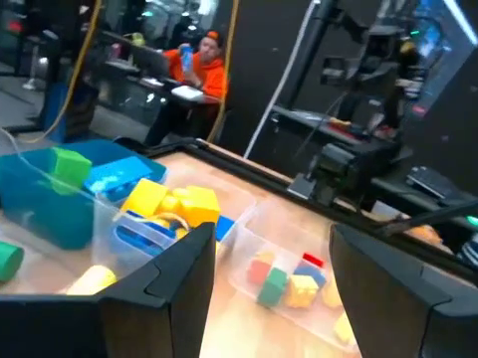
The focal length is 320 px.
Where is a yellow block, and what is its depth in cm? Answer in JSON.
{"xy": [303, 288], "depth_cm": 35.7}
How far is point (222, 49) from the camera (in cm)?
281.1
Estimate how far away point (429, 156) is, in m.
3.019
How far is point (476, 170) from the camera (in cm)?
292.4
